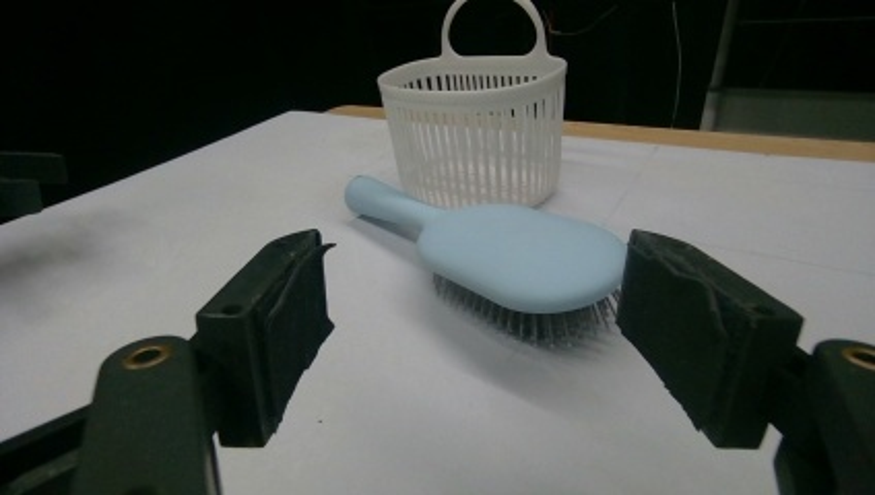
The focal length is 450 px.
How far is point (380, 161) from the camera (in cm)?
44.7
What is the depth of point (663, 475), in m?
0.16
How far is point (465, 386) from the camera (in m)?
0.20
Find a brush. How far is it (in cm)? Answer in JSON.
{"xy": [523, 262], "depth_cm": 20.1}
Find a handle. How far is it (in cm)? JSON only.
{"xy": [374, 201], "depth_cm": 31.9}
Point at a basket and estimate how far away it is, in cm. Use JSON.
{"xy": [475, 108], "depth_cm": 27.2}
